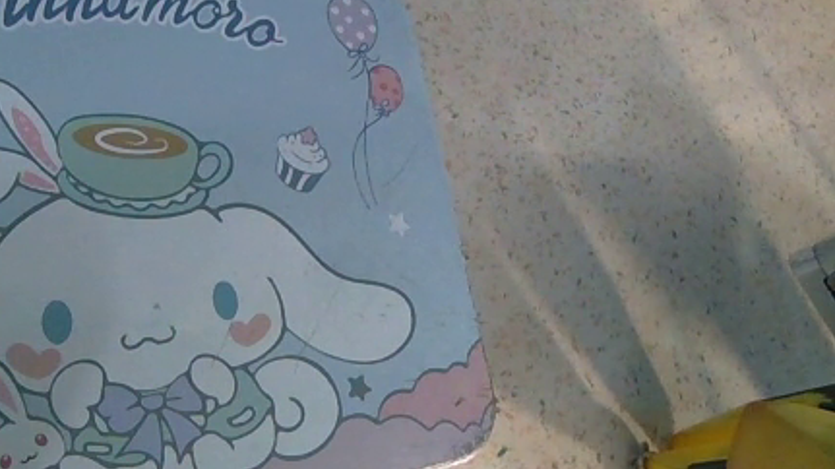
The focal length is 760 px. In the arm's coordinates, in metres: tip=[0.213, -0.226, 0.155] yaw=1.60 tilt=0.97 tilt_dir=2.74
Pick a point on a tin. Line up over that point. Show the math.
Tin: at (113, 90)
Spot straight below the gripper: (177, 448)
Offset right in the image ≈ -0.022 m
Offset up in the image ≈ 0.073 m
Image right, in the arm's axes = (cos(yaw), sin(yaw)) = (cos(1.60), sin(1.60)) = (-0.029, 1.000)
Image up, in the arm's axes = (-sin(yaw), cos(yaw)) = (-1.000, -0.029)
Move = offset right × image right + offset up × image up = -0.022 × (-0.029, 1.000) + 0.073 × (-1.000, -0.029) = (-0.072, -0.024) m
Goal = tip + move = (0.213, -0.226) + (-0.072, -0.024) = (0.141, -0.250) m
Distance to move = √((-0.072)² + (-0.024)²) = 0.076 m
Lined up already (within 0.02 m)? 0.076 ≥ 0.02, so no
